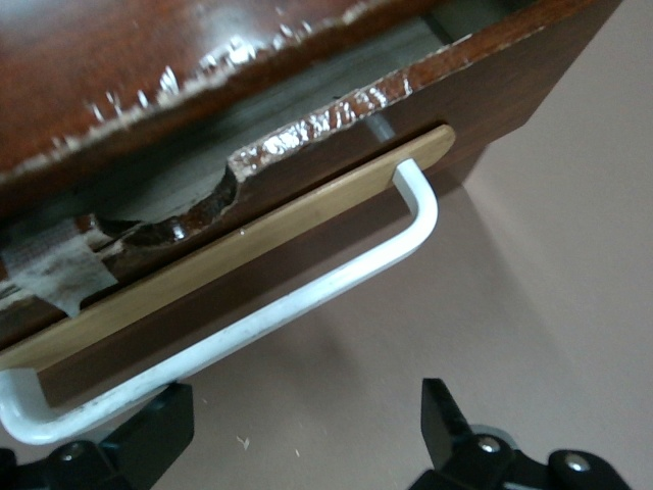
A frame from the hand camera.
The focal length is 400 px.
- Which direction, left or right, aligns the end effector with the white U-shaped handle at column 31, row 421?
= left
